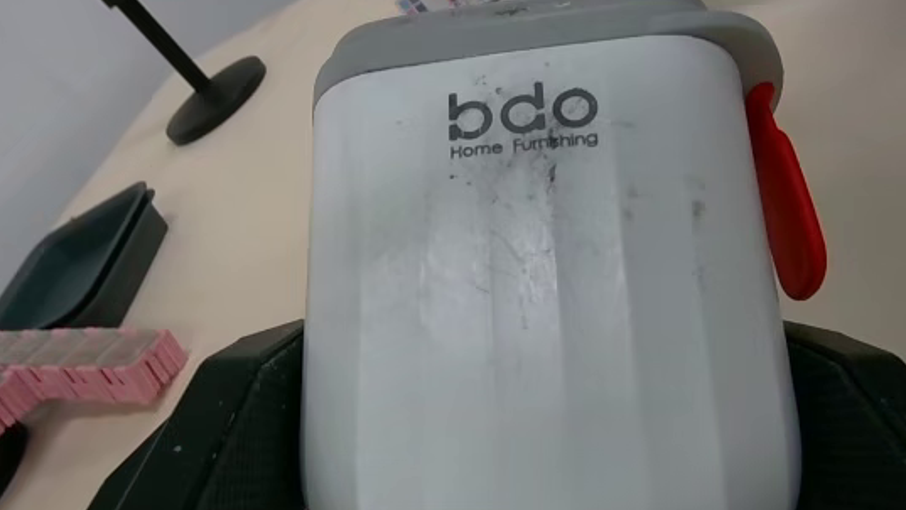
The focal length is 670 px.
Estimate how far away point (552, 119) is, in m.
0.084
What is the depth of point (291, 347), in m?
0.085
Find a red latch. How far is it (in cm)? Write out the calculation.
Pixel: (797, 238)
Endpoints: (753, 90), (811, 294)
Size in pixels = √((811 - 753)² + (294 - 90)²) = 212 px
Actual size ≈ 3.1 cm
Distance = focal length · actual size / size in pixels = 670 · 3.1 / 212 = 9.8 cm
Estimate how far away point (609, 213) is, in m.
0.078
